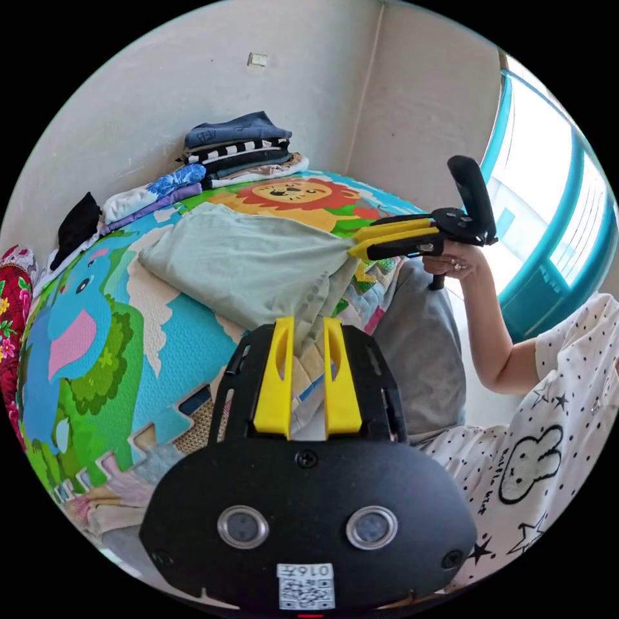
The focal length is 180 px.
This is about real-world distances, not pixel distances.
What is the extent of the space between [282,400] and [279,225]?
338mm

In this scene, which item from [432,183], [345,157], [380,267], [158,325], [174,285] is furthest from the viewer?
[345,157]

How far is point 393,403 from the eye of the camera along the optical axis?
67 mm

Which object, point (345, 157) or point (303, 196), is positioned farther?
point (345, 157)

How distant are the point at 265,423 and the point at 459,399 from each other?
1.513 feet

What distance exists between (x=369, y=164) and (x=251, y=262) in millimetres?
1971

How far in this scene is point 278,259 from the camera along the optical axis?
274 millimetres

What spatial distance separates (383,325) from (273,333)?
1.176 ft

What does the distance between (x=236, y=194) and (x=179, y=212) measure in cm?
20.5

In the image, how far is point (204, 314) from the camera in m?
0.22

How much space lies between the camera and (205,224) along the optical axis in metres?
0.31

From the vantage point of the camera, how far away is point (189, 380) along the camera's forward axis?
0.572ft

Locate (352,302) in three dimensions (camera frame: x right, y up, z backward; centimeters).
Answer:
(6.9, 2.1, -29.7)

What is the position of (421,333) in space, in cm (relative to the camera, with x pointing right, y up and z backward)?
(23.4, -4.0, -34.3)

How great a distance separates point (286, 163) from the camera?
2.308ft

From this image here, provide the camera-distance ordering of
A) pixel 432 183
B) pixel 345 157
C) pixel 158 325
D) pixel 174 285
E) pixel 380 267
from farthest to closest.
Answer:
pixel 345 157
pixel 432 183
pixel 380 267
pixel 174 285
pixel 158 325

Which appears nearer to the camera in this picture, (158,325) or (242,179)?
(158,325)

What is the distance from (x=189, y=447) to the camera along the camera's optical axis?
0.16m

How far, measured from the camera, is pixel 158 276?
255mm

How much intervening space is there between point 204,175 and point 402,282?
2.481 feet

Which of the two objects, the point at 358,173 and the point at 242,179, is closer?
the point at 242,179

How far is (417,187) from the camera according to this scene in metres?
1.25

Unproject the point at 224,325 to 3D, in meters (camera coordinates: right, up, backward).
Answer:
(-0.111, -0.014, -0.219)
